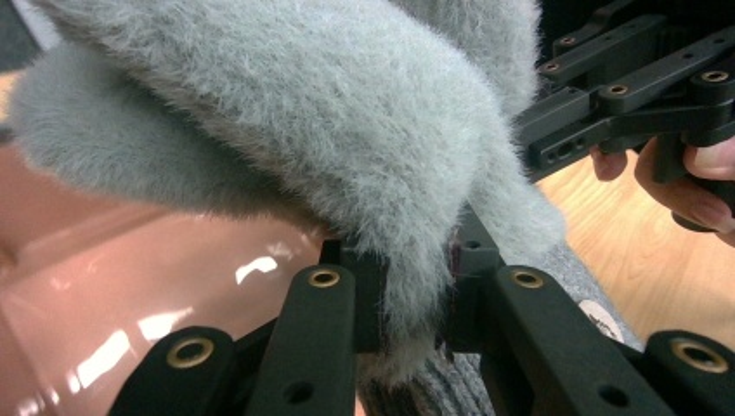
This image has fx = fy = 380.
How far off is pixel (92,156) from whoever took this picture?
84 millimetres

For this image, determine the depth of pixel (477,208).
99 millimetres

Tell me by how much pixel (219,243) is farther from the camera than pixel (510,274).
204 millimetres

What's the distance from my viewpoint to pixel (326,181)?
79 millimetres

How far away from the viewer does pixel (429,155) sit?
81 millimetres

